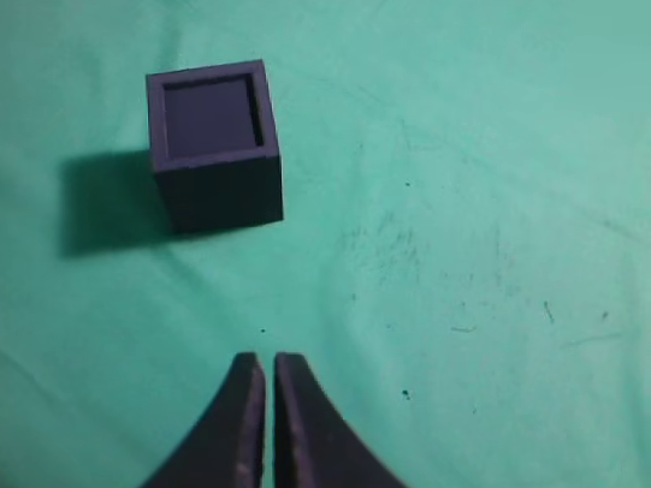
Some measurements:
1. Guess the length of the dark box near (214, 143).
4.4 inches
2. what is distance of the dark box near (214, 143) to the camera
14.8 inches
3. 2 inches of clearance, enough for the dark box near (214, 143)? (Y/N)
N
4. So how far away from us is the green cloth near (459, 138) in this picture?
18.1 inches
5. Calculate the distance from the green cloth near (459, 138) to the dark box near (214, 143).
7.9 inches
